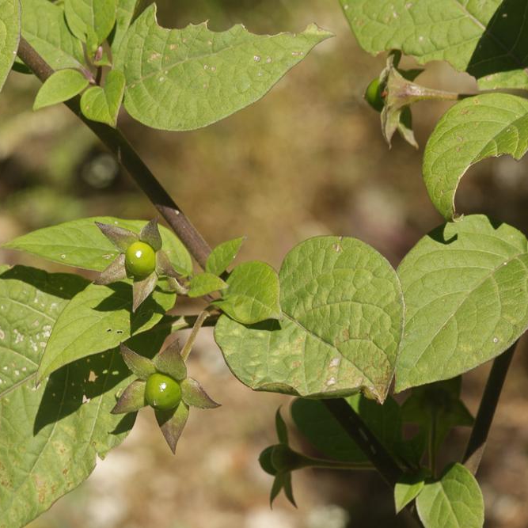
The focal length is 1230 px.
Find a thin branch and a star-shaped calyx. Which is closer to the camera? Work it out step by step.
Thin branch: at (204, 251), depth ≈ 38.0 cm
Star-shaped calyx: at (162, 390), depth ≈ 33.9 cm
Depths: 33.9 < 38.0
Closer: star-shaped calyx
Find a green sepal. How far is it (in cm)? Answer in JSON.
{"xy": [172, 423], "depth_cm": 34.4}
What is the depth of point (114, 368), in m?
0.38
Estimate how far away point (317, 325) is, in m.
0.35
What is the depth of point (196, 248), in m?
0.38
